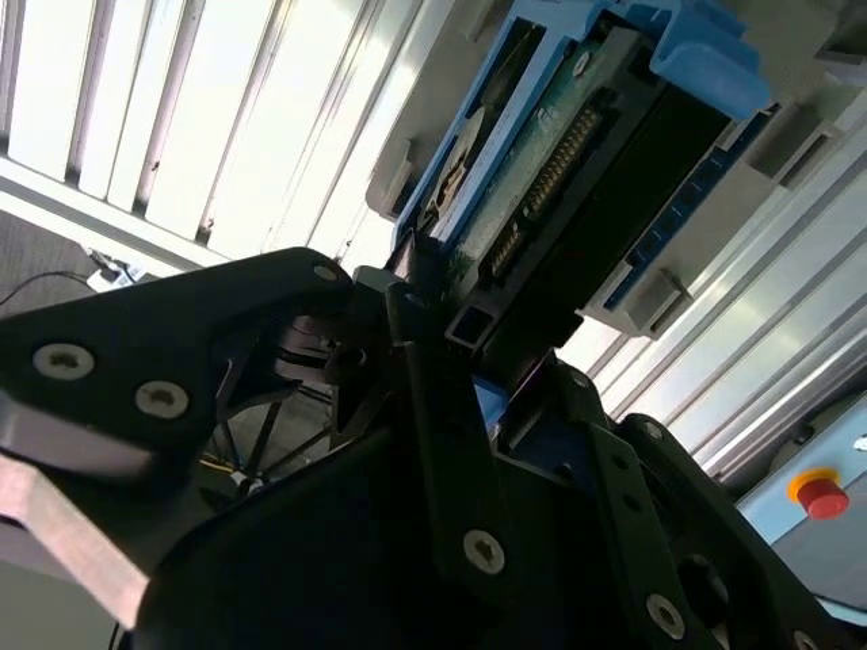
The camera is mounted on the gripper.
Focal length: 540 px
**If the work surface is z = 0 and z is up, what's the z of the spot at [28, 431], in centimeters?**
26.9 centimetres

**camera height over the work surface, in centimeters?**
31.3 centimetres

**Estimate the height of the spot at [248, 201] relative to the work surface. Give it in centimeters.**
0.0 centimetres

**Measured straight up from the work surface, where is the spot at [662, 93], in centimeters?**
21.4 centimetres

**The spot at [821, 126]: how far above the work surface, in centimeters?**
3.1 centimetres

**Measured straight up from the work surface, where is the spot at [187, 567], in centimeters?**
28.0 centimetres

